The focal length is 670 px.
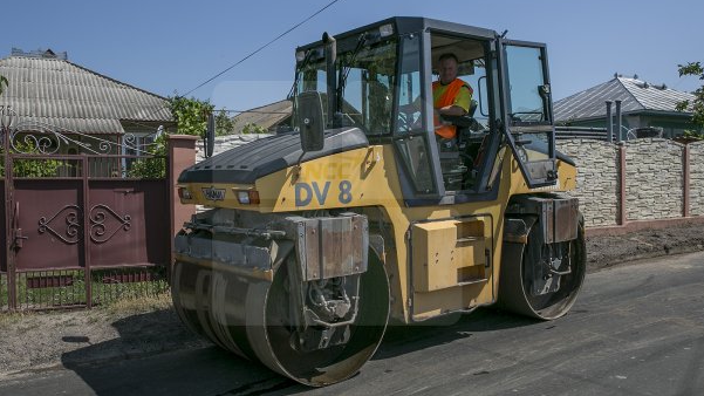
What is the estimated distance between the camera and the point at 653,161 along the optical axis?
1445cm

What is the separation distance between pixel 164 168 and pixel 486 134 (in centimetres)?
423

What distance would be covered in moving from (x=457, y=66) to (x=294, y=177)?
2581mm

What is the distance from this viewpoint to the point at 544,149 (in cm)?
698

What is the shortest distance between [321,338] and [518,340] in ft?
7.01

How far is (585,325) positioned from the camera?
684cm

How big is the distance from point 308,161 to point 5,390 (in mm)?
3006

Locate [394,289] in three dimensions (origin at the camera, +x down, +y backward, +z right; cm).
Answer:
(76, -556, 35)

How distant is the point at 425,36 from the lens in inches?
223

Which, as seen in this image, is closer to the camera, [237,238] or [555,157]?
[237,238]

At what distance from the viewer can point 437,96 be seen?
21.1 feet

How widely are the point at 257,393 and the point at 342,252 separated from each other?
1227 mm

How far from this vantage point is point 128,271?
7922mm

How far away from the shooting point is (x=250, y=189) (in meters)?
4.81

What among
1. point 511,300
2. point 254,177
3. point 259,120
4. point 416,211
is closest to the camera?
point 254,177

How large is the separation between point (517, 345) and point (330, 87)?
288cm

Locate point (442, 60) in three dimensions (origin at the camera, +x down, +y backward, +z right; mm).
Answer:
(-1328, -6543, 870)

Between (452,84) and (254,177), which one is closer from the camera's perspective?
(254,177)

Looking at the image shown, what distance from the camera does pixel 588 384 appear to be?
4.98 m

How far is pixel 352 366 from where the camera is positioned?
537cm

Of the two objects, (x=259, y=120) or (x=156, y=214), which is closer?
(x=156, y=214)

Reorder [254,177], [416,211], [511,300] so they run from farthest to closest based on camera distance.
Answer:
[511,300]
[416,211]
[254,177]

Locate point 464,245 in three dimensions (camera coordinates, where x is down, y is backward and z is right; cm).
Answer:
(42, -599, 99)
